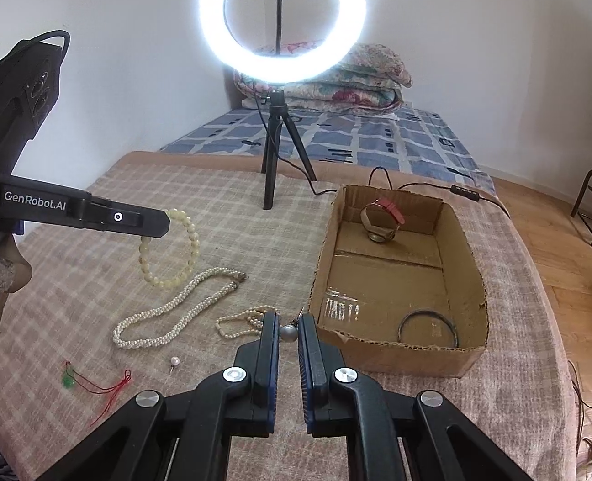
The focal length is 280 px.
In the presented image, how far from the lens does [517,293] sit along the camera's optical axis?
0.981 ft

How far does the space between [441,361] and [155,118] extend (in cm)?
92.5

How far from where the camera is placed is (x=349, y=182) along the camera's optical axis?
54.4cm

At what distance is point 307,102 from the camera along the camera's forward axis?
1093 millimetres

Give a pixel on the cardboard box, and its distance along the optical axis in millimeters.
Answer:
(471, 289), 260 millimeters

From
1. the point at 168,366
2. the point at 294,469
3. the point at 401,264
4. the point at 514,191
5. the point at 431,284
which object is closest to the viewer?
the point at 294,469

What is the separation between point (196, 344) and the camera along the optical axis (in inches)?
10.34

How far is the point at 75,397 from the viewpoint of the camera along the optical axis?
193 mm

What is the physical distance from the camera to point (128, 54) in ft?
1.809

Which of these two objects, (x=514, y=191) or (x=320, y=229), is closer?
(x=320, y=229)

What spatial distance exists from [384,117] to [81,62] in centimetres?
109.8

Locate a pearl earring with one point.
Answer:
(288, 333)

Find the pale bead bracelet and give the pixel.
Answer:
[171, 248]

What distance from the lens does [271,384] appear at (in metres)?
0.073

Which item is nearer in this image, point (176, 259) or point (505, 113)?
point (176, 259)

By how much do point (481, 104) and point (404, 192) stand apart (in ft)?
4.678

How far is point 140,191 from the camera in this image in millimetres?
525

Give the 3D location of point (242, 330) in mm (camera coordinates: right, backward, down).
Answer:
(-55, -279, 94)

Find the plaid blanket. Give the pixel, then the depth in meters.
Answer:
(199, 184), 0.535 meters

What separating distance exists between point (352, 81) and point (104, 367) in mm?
1169

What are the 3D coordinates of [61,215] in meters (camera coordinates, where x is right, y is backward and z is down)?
(-0.104, -0.094, -0.012)
